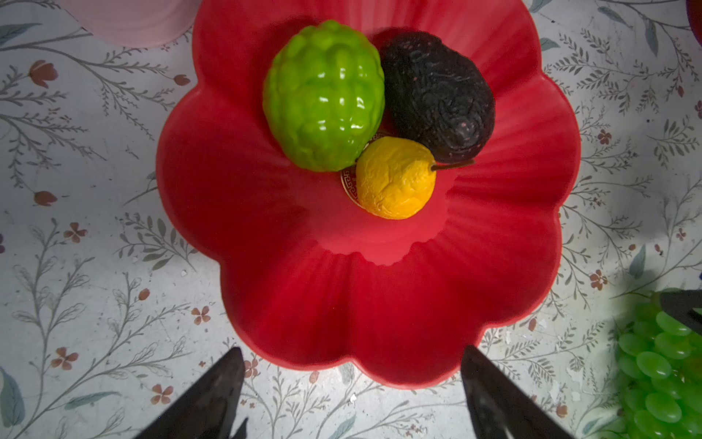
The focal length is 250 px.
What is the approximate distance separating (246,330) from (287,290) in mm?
34

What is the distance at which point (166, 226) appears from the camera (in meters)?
0.169

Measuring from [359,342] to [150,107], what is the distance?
0.202 metres

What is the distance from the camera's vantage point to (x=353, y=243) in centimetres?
18.9

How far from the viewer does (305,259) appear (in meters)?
0.175

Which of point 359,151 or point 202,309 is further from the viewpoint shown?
point 202,309

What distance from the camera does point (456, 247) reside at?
195 millimetres

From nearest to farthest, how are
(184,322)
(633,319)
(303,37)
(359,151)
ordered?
(303,37) < (359,151) < (184,322) < (633,319)

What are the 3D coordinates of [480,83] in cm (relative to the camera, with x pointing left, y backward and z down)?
(-7.8, -14.9, -7.7)

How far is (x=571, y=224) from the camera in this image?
0.227m

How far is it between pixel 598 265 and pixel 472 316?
0.561 ft

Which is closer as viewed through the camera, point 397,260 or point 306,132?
point 306,132

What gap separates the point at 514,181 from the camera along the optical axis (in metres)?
0.186

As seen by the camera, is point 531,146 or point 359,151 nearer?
point 359,151

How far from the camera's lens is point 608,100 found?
235mm

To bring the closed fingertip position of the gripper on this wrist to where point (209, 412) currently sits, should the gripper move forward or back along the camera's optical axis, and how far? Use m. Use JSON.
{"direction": "back", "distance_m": 0.021}

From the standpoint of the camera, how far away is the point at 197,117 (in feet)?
0.428

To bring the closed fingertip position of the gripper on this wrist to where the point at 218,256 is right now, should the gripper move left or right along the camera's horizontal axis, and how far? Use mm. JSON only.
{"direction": "left", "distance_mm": 68}

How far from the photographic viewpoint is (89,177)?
0.161m

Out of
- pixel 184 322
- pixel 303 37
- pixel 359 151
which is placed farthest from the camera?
pixel 184 322

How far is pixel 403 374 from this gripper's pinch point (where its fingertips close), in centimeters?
7.2

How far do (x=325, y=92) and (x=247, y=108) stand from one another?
0.206 ft

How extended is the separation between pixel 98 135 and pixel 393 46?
0.656ft

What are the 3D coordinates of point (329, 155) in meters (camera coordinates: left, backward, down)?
(0.012, -0.140, -0.034)

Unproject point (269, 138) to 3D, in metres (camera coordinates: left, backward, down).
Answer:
(0.056, -0.168, -0.052)

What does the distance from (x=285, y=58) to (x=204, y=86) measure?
0.045m

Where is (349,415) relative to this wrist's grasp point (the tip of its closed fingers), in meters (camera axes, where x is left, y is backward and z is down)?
(0.000, -0.095, 0.090)
